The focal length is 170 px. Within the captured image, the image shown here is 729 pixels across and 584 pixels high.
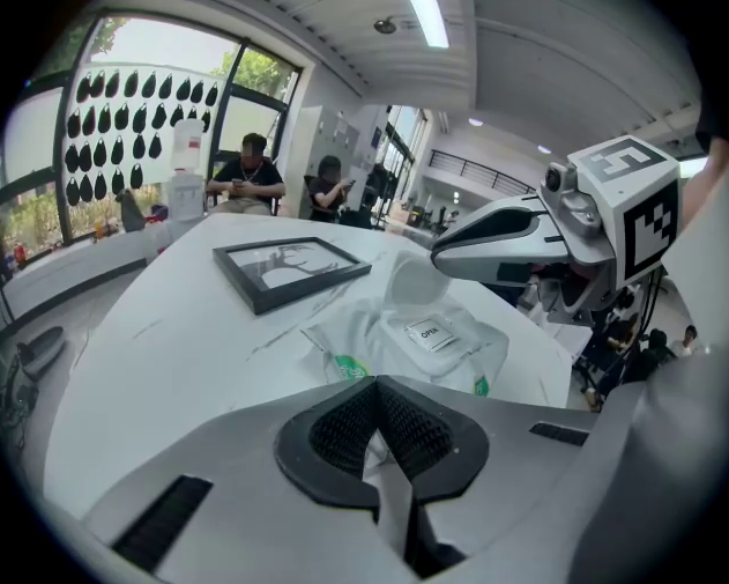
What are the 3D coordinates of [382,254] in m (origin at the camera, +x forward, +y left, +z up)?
(0.430, -0.046, 0.093)

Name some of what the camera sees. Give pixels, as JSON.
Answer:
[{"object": "wet wipes pack", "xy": [384, 333]}, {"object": "white flap marked OPEN", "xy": [431, 335]}]

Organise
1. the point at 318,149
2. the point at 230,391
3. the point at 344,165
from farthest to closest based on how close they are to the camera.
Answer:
1. the point at 344,165
2. the point at 318,149
3. the point at 230,391

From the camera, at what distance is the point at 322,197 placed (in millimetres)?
1693

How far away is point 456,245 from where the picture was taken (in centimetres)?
13.3

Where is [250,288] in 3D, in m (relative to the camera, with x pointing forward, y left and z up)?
(0.162, 0.118, 0.004)

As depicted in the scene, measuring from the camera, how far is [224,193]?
3.830ft

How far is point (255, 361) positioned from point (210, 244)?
0.850 ft

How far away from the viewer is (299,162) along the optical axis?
6.172 feet

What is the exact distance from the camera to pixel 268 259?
236mm

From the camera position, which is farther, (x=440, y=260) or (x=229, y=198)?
(x=229, y=198)

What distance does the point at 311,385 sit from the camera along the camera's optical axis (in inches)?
4.46

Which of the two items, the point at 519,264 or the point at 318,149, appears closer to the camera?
the point at 519,264

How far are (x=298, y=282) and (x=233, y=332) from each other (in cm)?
9.0

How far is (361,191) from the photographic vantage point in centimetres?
309.5

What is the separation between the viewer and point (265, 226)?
39.4 centimetres

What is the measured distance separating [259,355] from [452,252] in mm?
175

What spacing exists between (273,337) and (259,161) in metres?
1.81
